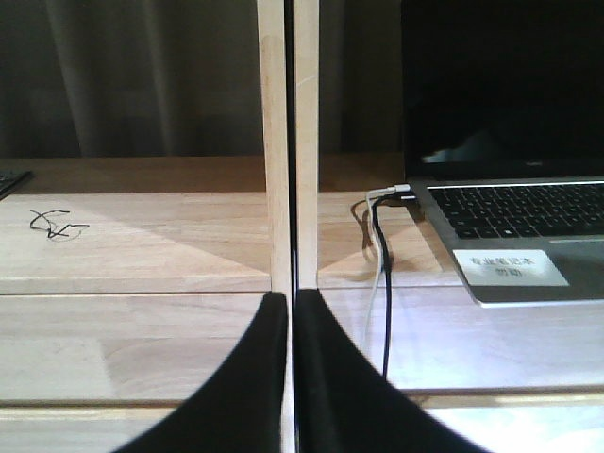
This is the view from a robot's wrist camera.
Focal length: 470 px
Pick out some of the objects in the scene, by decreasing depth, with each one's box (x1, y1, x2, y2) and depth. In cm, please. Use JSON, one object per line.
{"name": "silver laptop", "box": [402, 0, 604, 306], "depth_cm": 56.4}
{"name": "white cable", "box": [361, 187, 396, 356], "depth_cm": 54.8}
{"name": "thin black wire", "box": [29, 210, 90, 239], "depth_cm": 49.0}
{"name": "thin black wire", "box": [372, 194, 399, 378], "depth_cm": 42.1}

